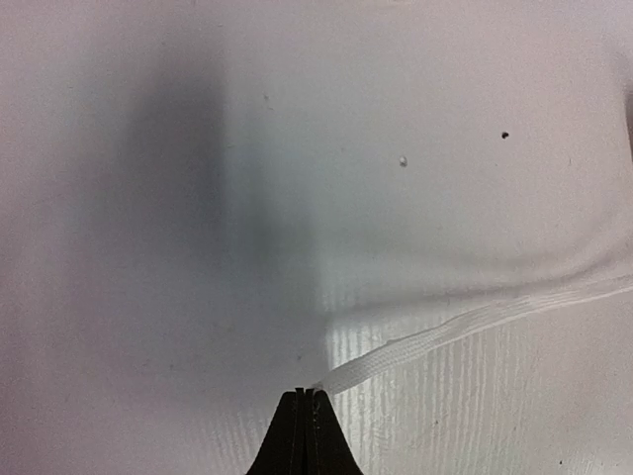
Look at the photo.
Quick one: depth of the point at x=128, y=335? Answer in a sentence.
It's roughly 119 mm from the lens.
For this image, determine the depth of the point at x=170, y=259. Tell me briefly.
Looks like 122 mm.
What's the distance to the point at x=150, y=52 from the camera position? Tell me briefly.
About 125 mm.
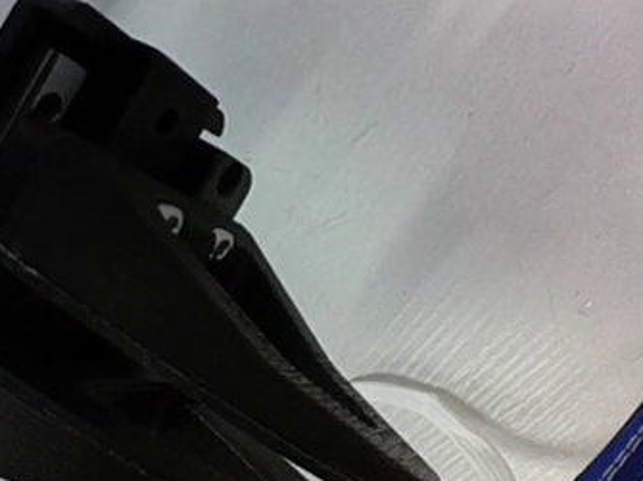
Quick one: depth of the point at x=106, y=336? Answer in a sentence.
It's roughly 92 mm from the lens.
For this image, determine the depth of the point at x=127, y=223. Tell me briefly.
Looks like 95 mm.
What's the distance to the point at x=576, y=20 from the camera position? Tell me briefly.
About 208 mm.
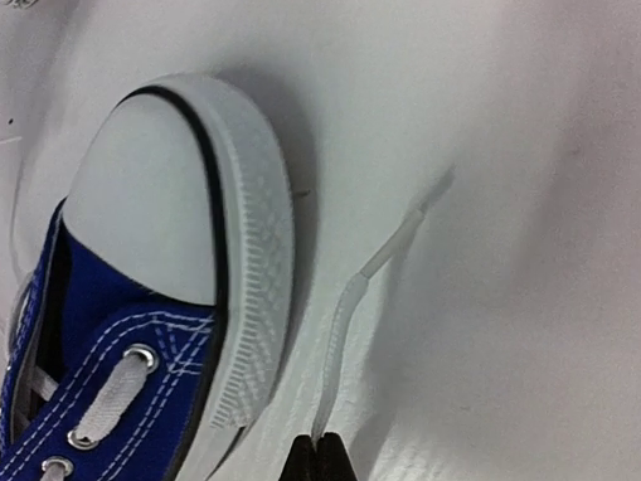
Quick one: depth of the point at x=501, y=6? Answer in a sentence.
It's roughly 104 mm from the lens.
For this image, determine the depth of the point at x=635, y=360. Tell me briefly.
Looks like 90 mm.
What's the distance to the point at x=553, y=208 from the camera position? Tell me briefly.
About 100 mm.
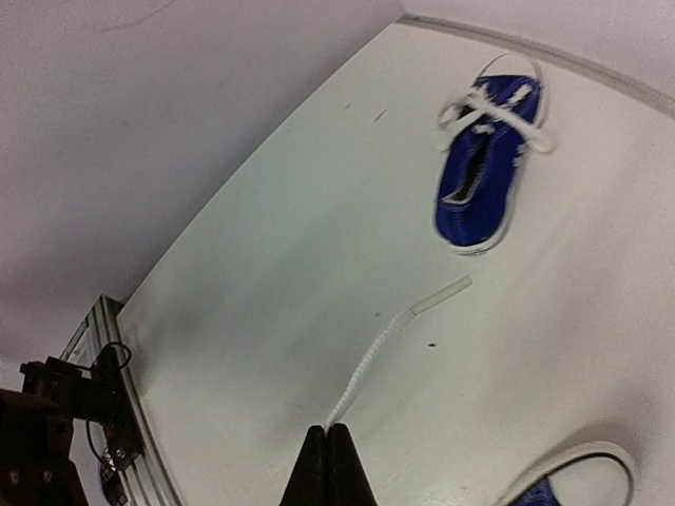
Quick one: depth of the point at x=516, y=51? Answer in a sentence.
It's roughly 394 mm from the lens.
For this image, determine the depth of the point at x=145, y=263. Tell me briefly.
Looks like 562 mm.
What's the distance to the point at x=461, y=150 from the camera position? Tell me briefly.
About 304 mm.
